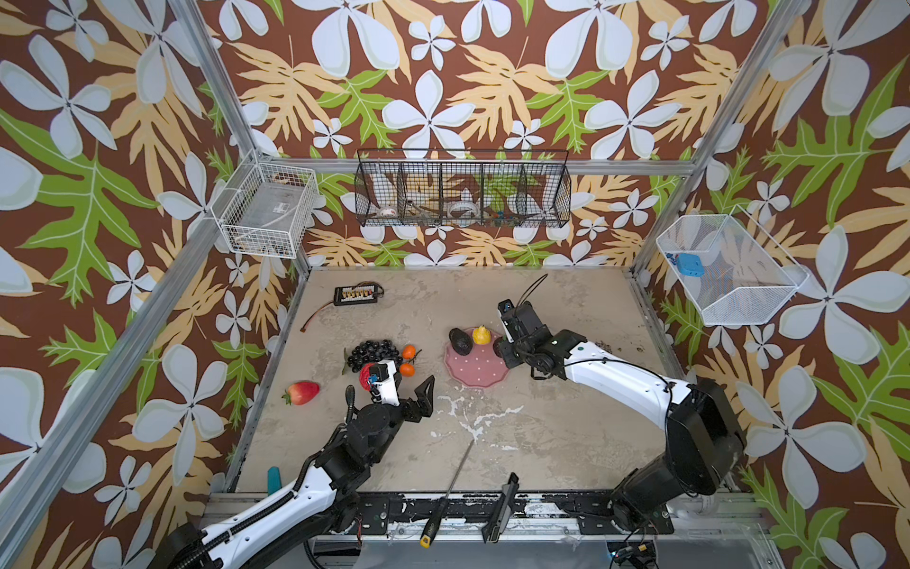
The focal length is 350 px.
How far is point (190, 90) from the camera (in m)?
0.724
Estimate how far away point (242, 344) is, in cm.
90.1
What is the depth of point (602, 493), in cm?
79.8
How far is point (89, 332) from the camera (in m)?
0.518
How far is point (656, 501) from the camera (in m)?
0.591
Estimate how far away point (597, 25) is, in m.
0.717
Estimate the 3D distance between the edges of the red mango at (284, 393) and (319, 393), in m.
0.084
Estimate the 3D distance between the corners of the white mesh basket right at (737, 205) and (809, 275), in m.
0.247
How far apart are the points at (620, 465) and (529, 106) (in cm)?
88.6
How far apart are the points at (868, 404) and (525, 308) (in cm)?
55.6
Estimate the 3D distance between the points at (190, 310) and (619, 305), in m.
1.168
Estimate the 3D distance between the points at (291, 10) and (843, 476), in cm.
132.8
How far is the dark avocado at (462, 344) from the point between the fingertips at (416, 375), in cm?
20.5
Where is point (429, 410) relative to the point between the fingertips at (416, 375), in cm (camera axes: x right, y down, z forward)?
3.6, 5.6, -7.8
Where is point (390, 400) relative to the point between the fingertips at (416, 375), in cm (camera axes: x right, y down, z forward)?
-4.2, 3.0, -9.9
